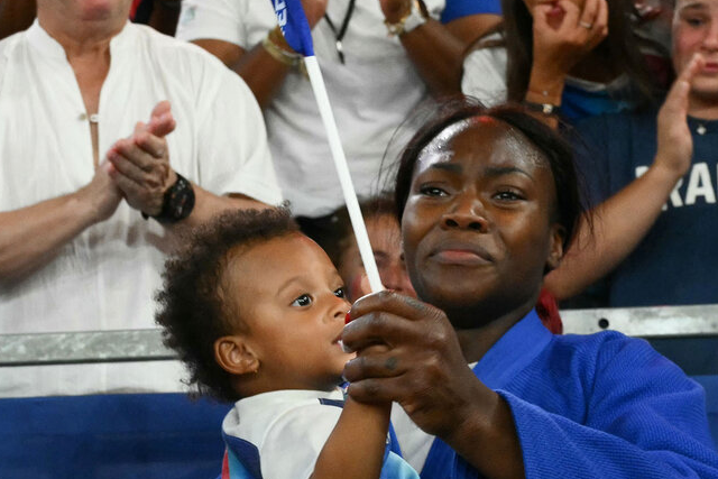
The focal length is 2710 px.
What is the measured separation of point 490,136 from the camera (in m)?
4.18

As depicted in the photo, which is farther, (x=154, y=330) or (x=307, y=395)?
(x=154, y=330)

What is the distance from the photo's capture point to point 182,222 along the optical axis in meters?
6.12

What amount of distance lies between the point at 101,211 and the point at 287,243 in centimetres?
201

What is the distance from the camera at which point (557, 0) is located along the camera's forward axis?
6.89m

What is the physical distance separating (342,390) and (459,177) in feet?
1.21

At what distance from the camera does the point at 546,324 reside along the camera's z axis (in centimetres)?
469

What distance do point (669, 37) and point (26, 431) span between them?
2583 mm

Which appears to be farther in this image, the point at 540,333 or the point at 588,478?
the point at 540,333

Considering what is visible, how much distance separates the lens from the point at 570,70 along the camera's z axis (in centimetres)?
696

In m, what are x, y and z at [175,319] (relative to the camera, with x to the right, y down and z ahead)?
(-0.29, 0.12, 4.22)

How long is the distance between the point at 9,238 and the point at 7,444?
87cm

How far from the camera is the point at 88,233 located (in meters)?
6.35

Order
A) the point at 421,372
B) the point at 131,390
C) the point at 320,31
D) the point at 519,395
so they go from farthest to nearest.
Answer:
the point at 320,31 > the point at 131,390 > the point at 519,395 > the point at 421,372

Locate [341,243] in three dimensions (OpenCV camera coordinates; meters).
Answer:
(-0.04, 0.01, 6.78)

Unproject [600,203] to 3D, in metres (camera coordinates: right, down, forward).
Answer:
(0.58, -0.09, 6.43)

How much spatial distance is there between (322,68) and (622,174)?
91 centimetres

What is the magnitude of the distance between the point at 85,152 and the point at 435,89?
1.05 m

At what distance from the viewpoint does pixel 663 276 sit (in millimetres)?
6521

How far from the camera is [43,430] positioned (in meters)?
5.35

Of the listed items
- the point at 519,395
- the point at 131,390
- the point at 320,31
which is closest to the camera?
the point at 519,395

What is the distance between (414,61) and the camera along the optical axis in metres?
7.11

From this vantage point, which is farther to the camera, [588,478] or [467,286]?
[467,286]
